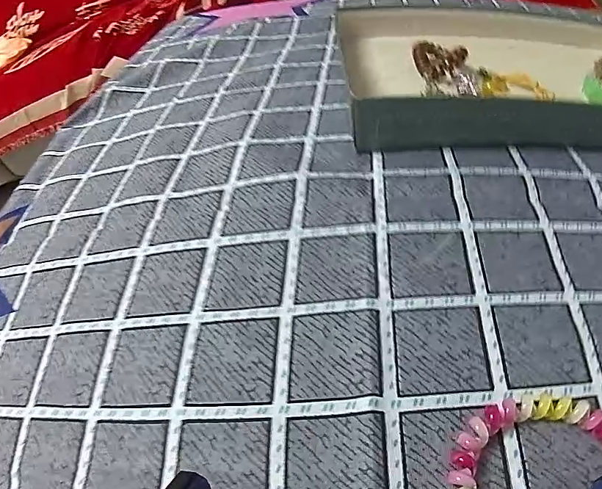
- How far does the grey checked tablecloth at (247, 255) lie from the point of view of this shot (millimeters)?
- roughly 200 mm
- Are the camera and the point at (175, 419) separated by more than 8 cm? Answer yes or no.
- yes
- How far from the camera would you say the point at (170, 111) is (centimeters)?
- roughly 32.5 cm
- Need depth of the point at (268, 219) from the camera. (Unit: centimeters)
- roughly 21.4 cm
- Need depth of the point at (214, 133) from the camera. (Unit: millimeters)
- roughly 287 mm
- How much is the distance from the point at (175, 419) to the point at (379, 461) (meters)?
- roughly 0.073 m
